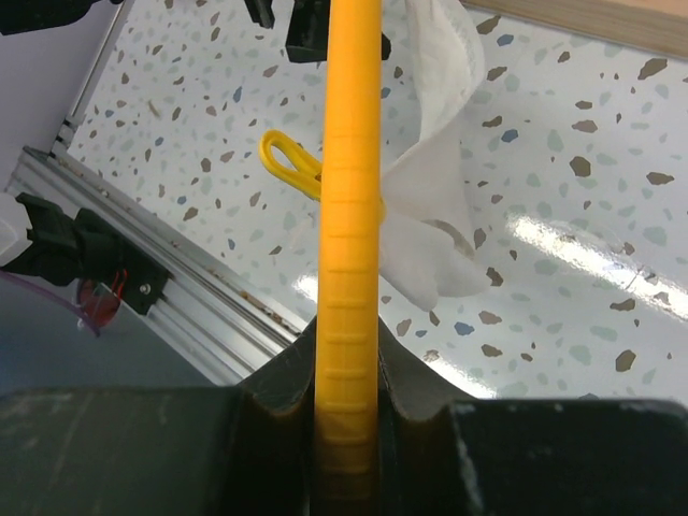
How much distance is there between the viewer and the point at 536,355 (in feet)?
1.265

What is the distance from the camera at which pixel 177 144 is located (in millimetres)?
576

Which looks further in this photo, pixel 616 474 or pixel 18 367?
pixel 18 367

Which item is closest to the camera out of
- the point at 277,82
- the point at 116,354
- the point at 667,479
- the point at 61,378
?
the point at 667,479

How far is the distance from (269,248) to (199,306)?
0.121 metres

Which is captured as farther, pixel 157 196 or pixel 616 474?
pixel 157 196

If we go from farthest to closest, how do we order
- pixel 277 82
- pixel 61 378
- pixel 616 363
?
pixel 61 378, pixel 277 82, pixel 616 363

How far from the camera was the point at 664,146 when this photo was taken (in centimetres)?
36.3

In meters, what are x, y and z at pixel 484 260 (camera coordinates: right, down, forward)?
(0.128, -0.004, 0.411)

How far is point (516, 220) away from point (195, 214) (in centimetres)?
39.3

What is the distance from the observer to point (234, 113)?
0.544m

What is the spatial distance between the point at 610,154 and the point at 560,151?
41 mm

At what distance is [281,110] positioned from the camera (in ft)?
1.696

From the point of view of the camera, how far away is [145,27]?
0.624 m

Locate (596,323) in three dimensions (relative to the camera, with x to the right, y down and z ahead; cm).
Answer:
(21.5, 5.2, 37.0)

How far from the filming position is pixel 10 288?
0.682 m

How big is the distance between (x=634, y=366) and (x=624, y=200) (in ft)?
0.472

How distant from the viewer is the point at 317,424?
7.3cm

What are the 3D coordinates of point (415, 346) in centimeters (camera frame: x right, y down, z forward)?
(6.3, 8.3, 42.7)

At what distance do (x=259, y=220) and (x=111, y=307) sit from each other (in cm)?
26.2

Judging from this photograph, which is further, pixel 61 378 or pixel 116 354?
pixel 61 378

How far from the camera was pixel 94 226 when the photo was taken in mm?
611

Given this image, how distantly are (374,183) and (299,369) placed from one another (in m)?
0.040
